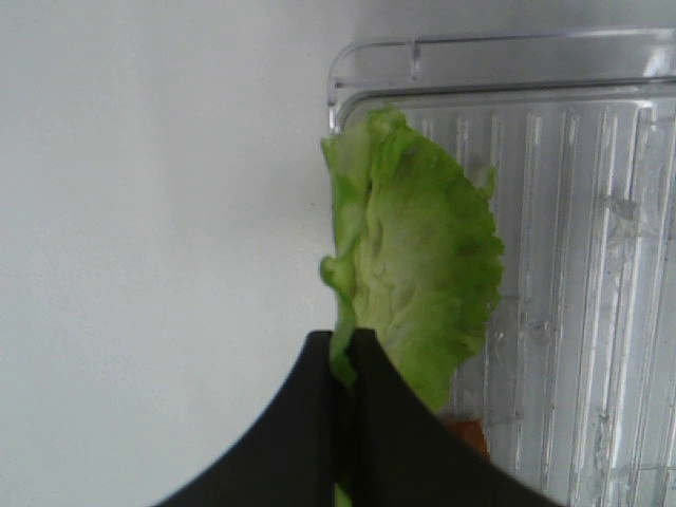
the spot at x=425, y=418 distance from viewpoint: 80mm
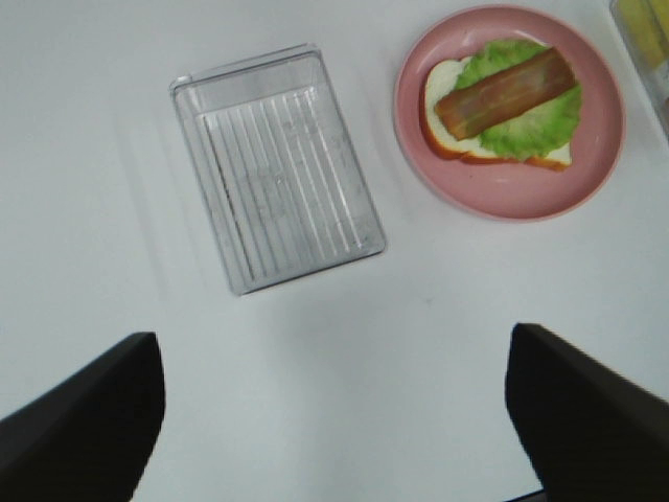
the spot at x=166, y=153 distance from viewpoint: 471mm
